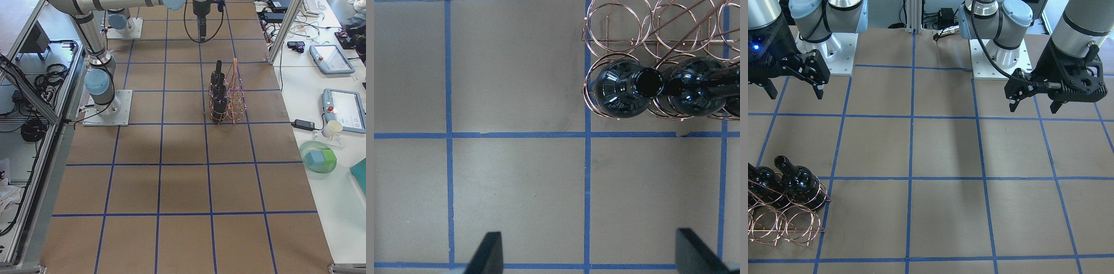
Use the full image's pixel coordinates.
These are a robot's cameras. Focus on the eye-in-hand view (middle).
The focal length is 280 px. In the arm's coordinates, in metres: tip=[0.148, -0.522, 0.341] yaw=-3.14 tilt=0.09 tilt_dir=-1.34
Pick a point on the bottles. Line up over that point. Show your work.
Bottles: at (623, 92)
Going straight down, the gripper lands at: (577, 164)
Error right in the picture ~ 0.046 m
Error up in the picture ~ 0.100 m
Picture right, in the arm's axes = (cos(yaw), sin(yaw)) = (cos(-3.14), sin(-3.14)) = (-1.000, -0.002)
Picture up, in the arm's axes = (-sin(yaw), cos(yaw)) = (0.002, -1.000)
Move = error right * picture right + error up * picture up = 0.046 * (-1.000, -0.002) + 0.100 * (0.002, -1.000) = (-0.046, -0.100) m
Target = tip + move = (0.148, -0.522) + (-0.046, -0.100) = (0.102, -0.622) m
Distance to move = sqrt((-0.046)**2 + (-0.100)**2) = 0.110 m
Lined up before the move (within 0.02 m)? 0.110 >= 0.02, so no
